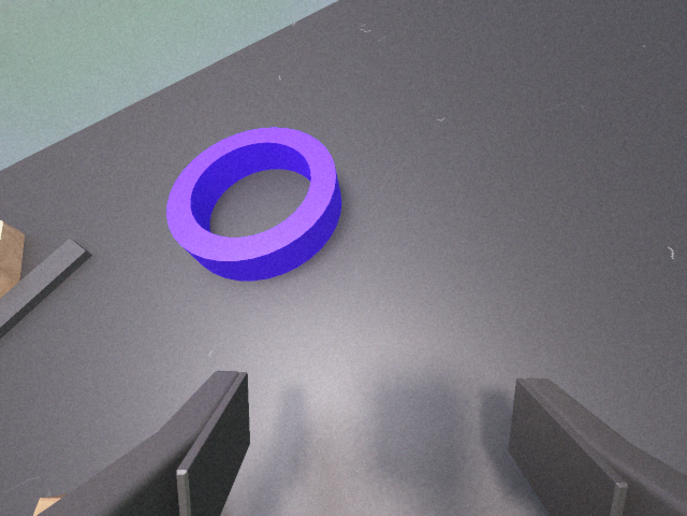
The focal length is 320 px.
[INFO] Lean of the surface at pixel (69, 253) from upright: 90°
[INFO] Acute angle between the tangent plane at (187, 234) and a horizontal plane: 0°
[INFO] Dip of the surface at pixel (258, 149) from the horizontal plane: 90°
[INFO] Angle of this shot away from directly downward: 31°
